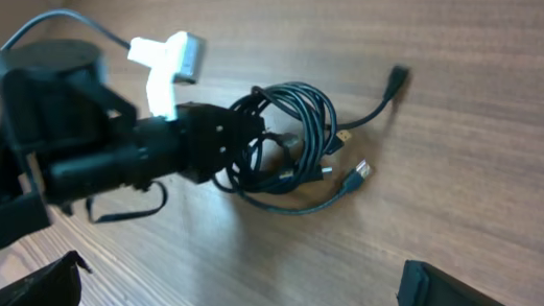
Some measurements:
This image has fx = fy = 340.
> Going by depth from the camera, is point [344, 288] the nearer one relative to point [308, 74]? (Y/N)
Y
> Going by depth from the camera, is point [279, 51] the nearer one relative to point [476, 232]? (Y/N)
N
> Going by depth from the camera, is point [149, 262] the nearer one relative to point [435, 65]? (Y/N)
N
